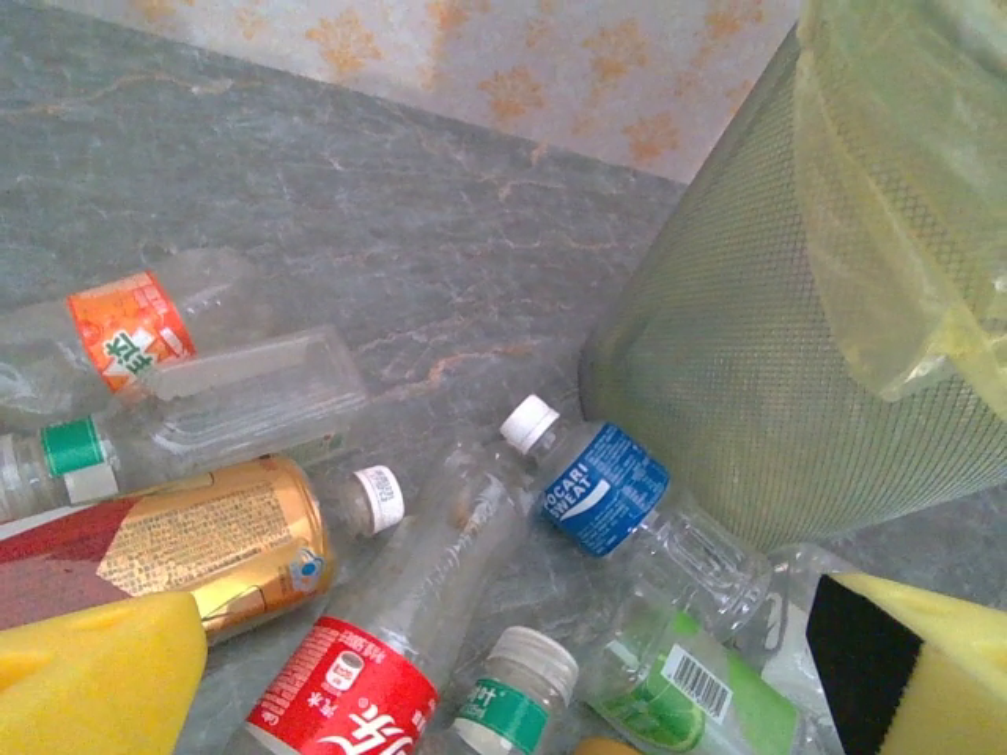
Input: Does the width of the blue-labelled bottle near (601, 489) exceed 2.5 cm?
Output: yes
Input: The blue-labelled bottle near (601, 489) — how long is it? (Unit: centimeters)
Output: close to 16.0 cm
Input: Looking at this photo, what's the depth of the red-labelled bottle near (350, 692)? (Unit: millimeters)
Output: Maybe 226 mm.
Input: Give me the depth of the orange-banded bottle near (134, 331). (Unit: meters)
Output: The camera is 0.282 m from the orange-banded bottle near (134, 331).
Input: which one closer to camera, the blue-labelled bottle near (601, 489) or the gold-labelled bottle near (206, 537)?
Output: Going with the gold-labelled bottle.
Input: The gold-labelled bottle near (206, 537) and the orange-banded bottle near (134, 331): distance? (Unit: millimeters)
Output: ~110 mm
